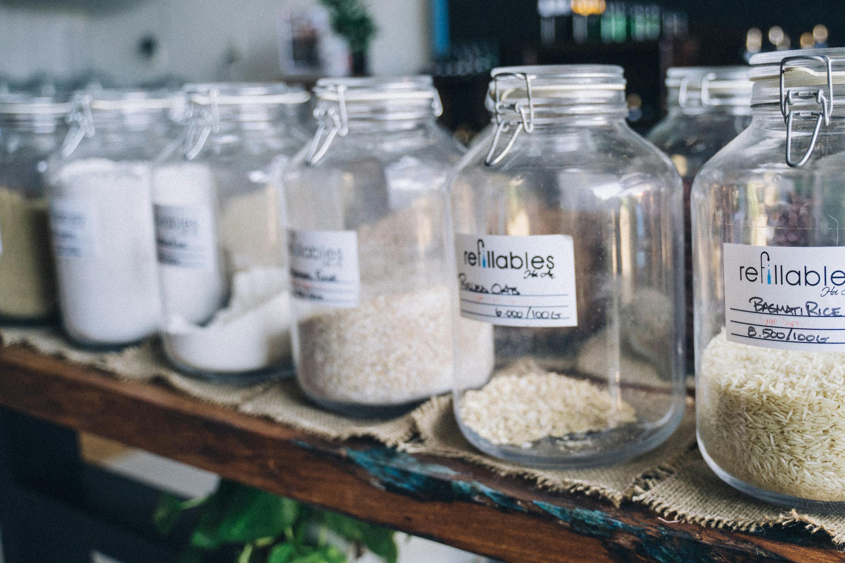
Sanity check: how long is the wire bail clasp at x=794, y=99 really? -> Probably 7.0 cm.
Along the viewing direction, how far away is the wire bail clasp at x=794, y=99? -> Roughly 72.8 cm from the viewpoint.
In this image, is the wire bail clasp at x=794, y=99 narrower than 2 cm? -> no
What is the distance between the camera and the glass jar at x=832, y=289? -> I'd estimate 70.0 cm.
